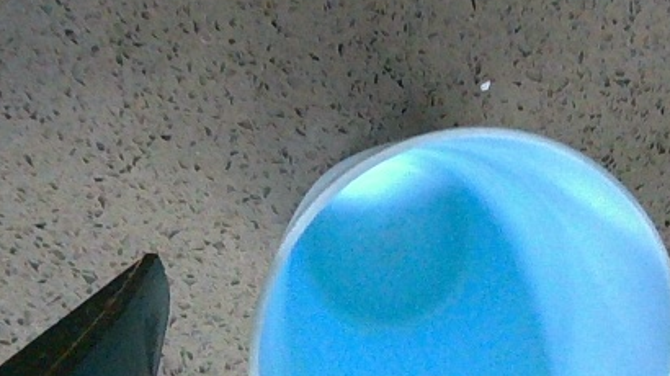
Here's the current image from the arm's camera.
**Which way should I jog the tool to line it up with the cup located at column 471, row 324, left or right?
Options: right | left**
right

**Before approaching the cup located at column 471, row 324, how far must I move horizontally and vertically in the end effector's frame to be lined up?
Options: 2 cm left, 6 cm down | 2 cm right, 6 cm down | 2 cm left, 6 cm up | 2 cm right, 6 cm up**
2 cm right, 6 cm down

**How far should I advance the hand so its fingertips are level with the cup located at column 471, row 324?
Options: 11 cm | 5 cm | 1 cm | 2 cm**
5 cm

